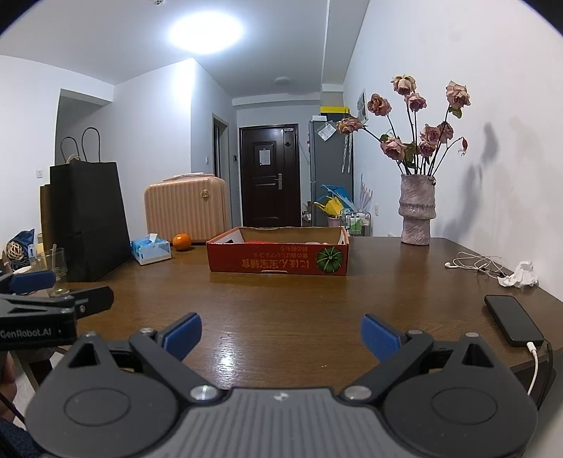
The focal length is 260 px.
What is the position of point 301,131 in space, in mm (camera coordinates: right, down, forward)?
(377, -2376, 4770)

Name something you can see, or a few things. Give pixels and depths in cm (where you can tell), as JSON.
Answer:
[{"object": "black paper bag", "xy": [88, 218], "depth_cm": 54.5}, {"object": "straw", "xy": [53, 254]}, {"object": "black phone", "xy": [514, 319]}, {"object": "brown table", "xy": [282, 303], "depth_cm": 44.8}, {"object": "red cardboard box", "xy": [278, 261], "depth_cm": 58.1}, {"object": "tissue box", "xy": [151, 250], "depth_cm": 70.0}]

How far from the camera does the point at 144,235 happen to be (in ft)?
10.478

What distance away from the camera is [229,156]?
15.006 ft

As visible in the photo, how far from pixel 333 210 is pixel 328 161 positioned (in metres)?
0.774

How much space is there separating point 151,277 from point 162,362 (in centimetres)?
59.3

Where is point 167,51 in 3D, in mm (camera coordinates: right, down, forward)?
(-1399, -2448, 2260)

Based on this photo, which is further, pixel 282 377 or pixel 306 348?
pixel 306 348

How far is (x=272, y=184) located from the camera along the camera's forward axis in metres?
5.101

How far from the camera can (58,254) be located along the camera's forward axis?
432 mm

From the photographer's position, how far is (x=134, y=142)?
2869 mm

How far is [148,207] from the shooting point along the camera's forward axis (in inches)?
34.50

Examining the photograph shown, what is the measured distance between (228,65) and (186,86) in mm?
776

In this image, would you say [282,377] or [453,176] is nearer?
[282,377]

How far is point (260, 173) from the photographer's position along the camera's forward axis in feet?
16.612

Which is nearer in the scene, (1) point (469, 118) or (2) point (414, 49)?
(1) point (469, 118)

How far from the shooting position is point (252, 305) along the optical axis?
1.456ft

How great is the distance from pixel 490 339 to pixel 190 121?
3388 mm
